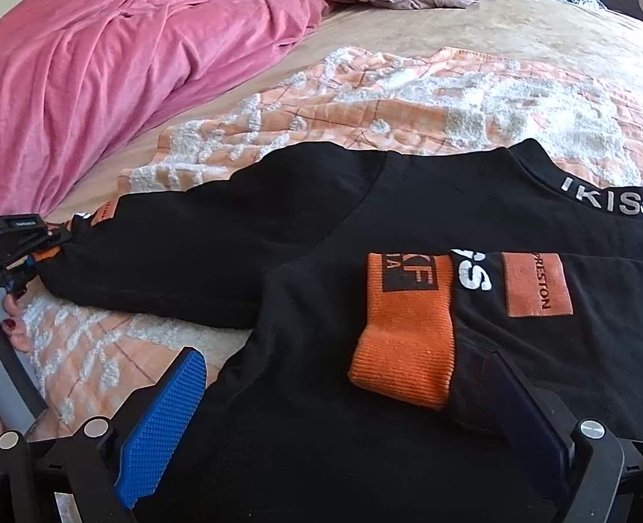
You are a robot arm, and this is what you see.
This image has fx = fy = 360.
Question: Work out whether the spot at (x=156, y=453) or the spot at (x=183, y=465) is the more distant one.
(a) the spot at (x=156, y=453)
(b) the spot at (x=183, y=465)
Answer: (b) the spot at (x=183, y=465)

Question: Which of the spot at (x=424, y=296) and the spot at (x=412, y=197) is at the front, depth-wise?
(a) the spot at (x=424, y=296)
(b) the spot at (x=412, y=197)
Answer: (a) the spot at (x=424, y=296)

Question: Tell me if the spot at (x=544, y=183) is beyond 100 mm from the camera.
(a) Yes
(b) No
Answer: (a) Yes

